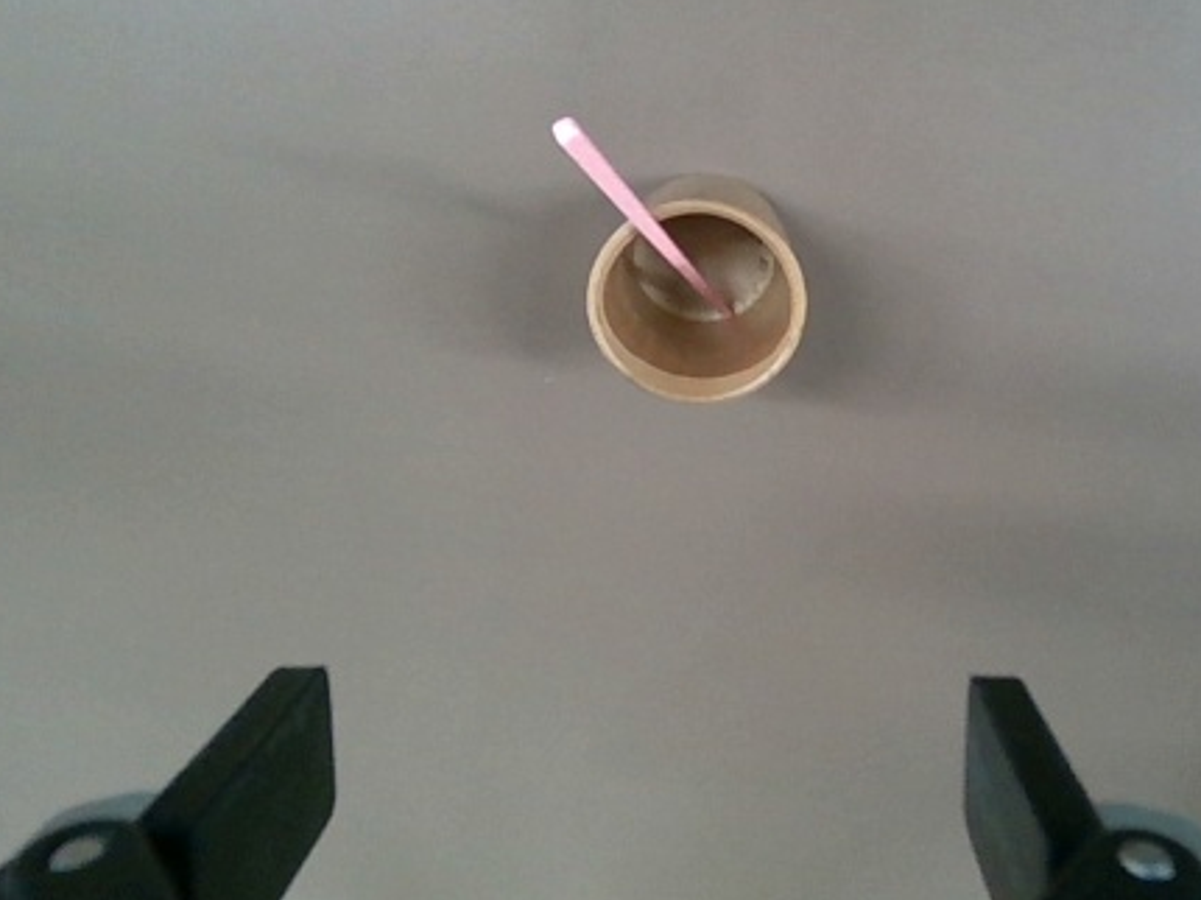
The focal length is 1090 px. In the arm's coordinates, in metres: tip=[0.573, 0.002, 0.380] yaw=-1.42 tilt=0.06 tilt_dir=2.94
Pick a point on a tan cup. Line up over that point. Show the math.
Tan cup: pixel (663, 336)
Going straight down, the gripper lands at: (715, 303)
Gap right in the image: about -0.023 m
Gap up in the image: about -0.009 m
Image right, in the arm's axes = (cos(yaw), sin(yaw)) = (cos(-1.42), sin(-1.42)) = (0.150, -0.989)
Image up, in the arm's axes = (-sin(yaw), cos(yaw)) = (0.989, 0.150)
Move = gap right * image right + gap up * image up = -0.023 * (0.150, -0.989) + (-0.009) * (0.989, 0.150) = (-0.012, 0.021) m
Target = tip + move = (0.573, 0.002) + (-0.012, 0.021) = (0.561, 0.023) m
Distance to move = sqrt((-0.012)^2 + 0.021^2) = 0.024 m
Already lined up (within 0.02 m)? 0.024 >= 0.02, so no
